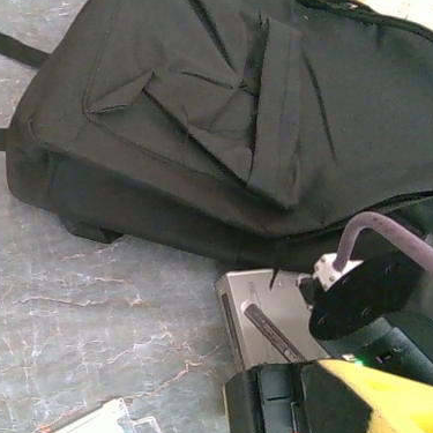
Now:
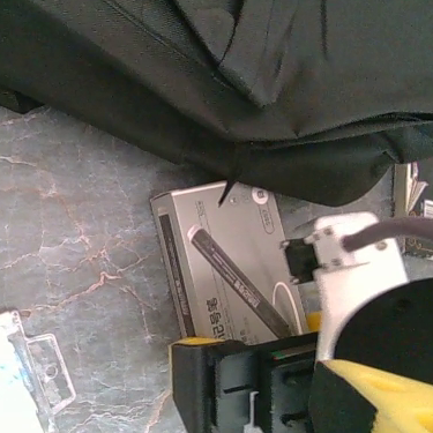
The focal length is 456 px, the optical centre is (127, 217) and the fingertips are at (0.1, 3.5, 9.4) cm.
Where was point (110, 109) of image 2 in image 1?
[172, 230]
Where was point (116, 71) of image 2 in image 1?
[171, 201]
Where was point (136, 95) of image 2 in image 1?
[190, 216]
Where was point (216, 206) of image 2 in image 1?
[267, 289]
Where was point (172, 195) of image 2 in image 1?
[227, 276]
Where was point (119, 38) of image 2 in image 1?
[170, 179]
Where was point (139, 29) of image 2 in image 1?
[183, 171]
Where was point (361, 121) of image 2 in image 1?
[374, 206]
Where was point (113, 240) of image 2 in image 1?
[192, 333]
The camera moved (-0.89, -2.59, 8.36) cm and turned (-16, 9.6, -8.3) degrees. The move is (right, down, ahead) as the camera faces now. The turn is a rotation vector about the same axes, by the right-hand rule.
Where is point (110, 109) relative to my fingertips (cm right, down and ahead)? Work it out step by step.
Match in image 1: (172, 230)
Lens distortion: small
Without the rotation = (172, 230) rotated by (16, -9.6, 8.3) degrees = (102, 101)
Parallax in x = 102 − 110 = -8 px, too small to triangulate
Depth by eye ≈ 27.0 cm
Right of the camera = (x − centre x) × depth ÷ focal length = (110 − 127) × 27.0 ÷ 456 = -1.0 cm
Down from the camera = (y − centre y) × depth ÷ focal length = (109 − 217) × 27.0 ÷ 456 = -6.4 cm
Offset = (right, down, depth) − fingertips = (-1.0, -6.4, 27.0) − (0.1, 3.5, 9.4) = (-1.1, -9.9, 17.6) cm
Would closing now pinch that exact spot? no
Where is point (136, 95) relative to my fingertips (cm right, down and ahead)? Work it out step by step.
Match in image 1: (190, 216)
Lens distortion: small, but the parallax is too slight for a reliable depth
Depth by eye ≈ 25.9 cm
Right of the camera = (x − centre x) × depth ÷ focal length = (136 − 127) × 25.9 ÷ 456 = 0.5 cm
Down from the camera = (y − centre y) × depth ÷ focal length = (95 − 217) × 25.9 ÷ 456 = -6.9 cm
Offset = (right, down, depth) − fingertips = (0.5, -6.9, 25.9) − (0.1, 3.5, 9.4) = (0.4, -10.4, 16.5) cm
Would closing now pinch that exact spot? no
